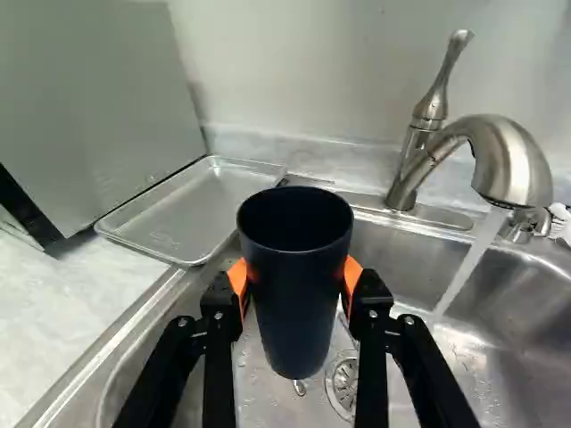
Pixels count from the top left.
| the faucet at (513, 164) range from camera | 15.5 cm |
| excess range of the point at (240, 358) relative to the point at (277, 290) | 27.8 cm |
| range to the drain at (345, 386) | 38.1 cm |
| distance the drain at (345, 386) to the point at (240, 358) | 20.1 cm |
